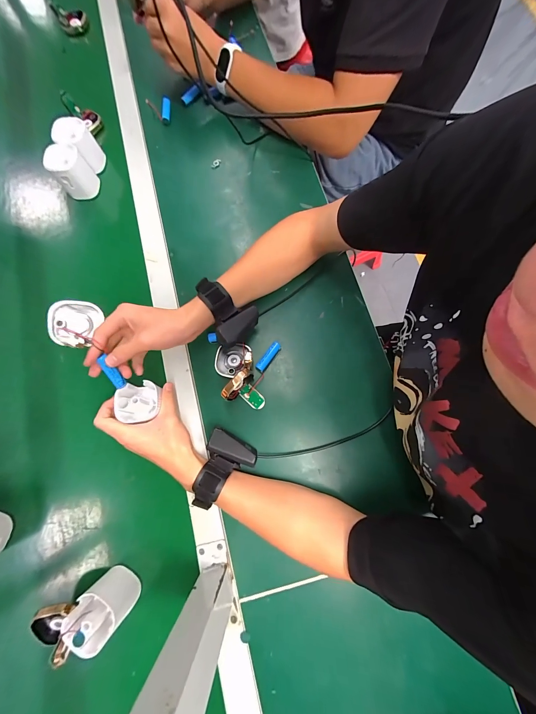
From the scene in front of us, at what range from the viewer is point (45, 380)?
43.9 cm

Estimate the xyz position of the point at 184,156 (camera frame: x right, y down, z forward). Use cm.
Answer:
(-16.2, -39.0, 52.1)

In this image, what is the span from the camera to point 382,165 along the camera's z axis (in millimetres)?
643

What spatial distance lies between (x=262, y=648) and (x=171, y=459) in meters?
0.269

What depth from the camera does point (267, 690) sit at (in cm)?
33.2

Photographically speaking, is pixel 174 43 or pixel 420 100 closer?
pixel 174 43

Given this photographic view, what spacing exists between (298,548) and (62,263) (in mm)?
625

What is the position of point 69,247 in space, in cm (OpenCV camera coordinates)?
(-38.5, -21.2, 52.0)

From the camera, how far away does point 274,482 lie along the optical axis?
357 millimetres

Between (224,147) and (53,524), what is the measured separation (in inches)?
27.21

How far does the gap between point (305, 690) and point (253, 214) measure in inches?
27.63

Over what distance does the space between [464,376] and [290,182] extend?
0.456m

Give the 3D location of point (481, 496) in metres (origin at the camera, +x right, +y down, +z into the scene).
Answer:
(0.167, 0.109, 0.209)

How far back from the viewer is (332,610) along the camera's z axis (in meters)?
0.369

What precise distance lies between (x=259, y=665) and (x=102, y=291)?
2.161 feet

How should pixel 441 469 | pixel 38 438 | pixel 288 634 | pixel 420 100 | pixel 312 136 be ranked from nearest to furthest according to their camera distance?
1. pixel 441 469
2. pixel 288 634
3. pixel 38 438
4. pixel 312 136
5. pixel 420 100

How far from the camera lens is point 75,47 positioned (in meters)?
0.634

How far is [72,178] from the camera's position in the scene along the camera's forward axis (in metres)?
0.471

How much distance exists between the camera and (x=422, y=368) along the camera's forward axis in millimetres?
312

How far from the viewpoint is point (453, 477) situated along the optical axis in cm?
23.5

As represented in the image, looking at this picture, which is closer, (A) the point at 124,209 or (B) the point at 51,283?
(B) the point at 51,283

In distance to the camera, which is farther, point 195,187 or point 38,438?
point 195,187

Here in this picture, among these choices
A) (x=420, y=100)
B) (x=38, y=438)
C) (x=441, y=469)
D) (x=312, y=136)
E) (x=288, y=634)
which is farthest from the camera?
(x=420, y=100)
